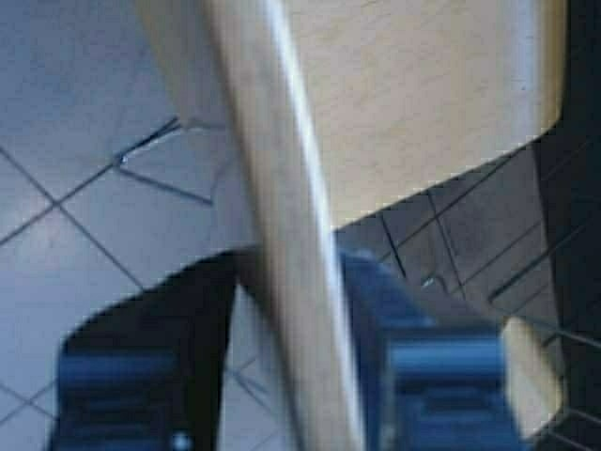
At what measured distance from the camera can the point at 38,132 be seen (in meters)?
0.786

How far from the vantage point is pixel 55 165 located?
2.687 feet

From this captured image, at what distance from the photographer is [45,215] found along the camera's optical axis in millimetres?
853

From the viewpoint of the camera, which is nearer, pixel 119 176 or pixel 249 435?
pixel 119 176

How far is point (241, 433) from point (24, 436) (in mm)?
424

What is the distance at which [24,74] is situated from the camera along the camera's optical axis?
2.437 feet

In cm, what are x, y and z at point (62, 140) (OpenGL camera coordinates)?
(-30.9, 13.3, -80.4)

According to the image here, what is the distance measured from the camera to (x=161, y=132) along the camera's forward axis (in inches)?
33.71

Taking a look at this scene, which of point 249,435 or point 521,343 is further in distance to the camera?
point 249,435

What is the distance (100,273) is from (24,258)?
0.362 ft

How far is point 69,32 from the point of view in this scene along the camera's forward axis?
2.430 ft

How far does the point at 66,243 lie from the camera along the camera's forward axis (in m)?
0.891

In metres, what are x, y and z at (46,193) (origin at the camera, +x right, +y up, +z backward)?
(-0.343, 0.068, -0.835)

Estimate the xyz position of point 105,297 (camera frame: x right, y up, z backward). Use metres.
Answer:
(-0.307, -0.084, -0.974)

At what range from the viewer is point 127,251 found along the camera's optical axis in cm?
94.2

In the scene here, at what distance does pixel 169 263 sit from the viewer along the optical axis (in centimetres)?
98.6

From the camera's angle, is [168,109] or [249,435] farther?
[249,435]

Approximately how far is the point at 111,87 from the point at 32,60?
0.319 feet

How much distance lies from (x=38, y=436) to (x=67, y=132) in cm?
56.8

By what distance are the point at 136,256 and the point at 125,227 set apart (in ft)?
0.187
